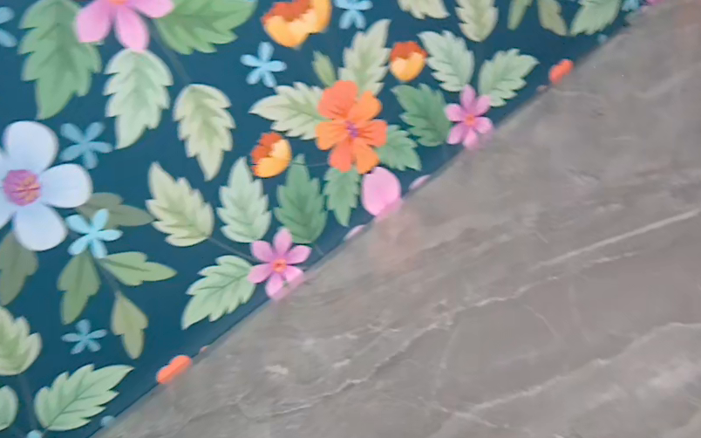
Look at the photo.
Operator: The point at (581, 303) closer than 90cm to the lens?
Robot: Yep.
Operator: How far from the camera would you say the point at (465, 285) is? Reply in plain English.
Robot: Roughly 44.3cm.
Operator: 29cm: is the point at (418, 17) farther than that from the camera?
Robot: Yep.
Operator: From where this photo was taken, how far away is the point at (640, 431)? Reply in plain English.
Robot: Depth: 29.1cm.
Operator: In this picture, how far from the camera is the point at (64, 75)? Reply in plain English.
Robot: It's 46.8cm away.
